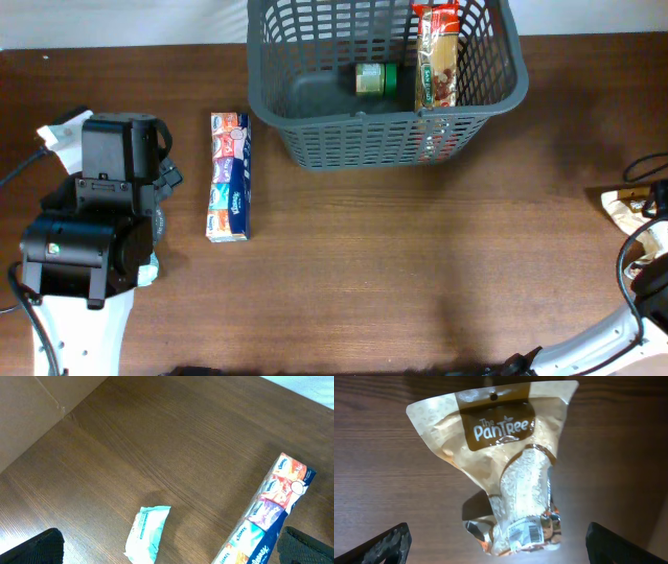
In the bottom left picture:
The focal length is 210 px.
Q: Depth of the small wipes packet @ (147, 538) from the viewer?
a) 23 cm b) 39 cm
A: b) 39 cm
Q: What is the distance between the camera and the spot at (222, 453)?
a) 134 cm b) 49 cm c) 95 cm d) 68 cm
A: b) 49 cm
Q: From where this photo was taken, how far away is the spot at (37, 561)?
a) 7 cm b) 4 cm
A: a) 7 cm
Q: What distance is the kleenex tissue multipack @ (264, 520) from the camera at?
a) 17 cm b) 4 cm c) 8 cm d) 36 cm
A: d) 36 cm
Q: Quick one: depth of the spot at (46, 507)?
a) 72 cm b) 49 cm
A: b) 49 cm
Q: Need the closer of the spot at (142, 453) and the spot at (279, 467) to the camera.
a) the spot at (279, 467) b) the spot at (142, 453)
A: a) the spot at (279, 467)
